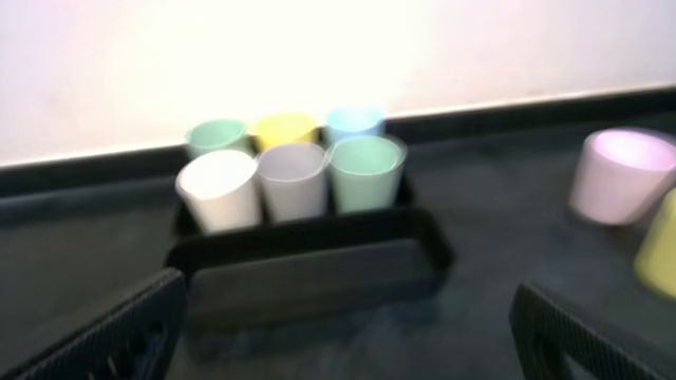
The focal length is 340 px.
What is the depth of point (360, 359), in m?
0.274
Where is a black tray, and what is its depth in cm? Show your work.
Position in the image: (327, 265)
Opposite edges: (303, 223), (317, 315)
Apparent size = √((317 − 303)² + (315 − 223)²) = 93 px
Actual size ≈ 9.1 cm
Depth = focal length × actual size / apparent size = 340 × 9.1 / 93 = 33.3 cm
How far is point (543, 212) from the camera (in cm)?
40.1
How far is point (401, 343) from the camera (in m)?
0.283
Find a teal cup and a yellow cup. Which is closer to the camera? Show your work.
Teal cup: pixel (367, 157), depth ≈ 38.3 cm
Yellow cup: pixel (289, 127), depth ≈ 43.3 cm
Comparison: 38.3 < 43.3
Closer to the camera: teal cup
